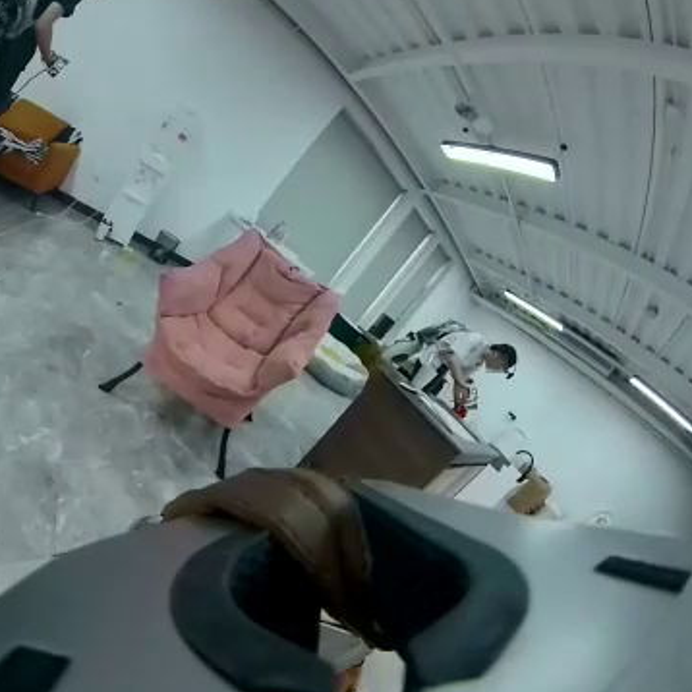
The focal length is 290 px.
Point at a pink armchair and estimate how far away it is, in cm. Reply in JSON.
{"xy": [242, 325], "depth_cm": 134.2}
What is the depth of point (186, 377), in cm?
95.5
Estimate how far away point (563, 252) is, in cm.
281.8
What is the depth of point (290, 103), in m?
2.506
